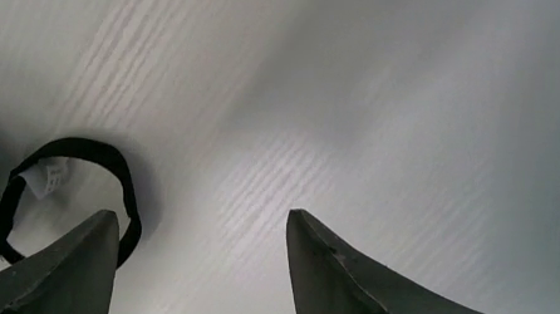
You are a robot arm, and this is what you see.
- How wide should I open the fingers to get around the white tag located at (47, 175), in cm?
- I'd say 1.4 centimeters.
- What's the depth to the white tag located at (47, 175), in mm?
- That's 222 millimeters.
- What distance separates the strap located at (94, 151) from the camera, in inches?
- It's 8.4 inches away.
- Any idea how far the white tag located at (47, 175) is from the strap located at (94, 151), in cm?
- roughly 2.8 centimeters
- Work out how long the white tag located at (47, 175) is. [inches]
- It's about 0.8 inches long.
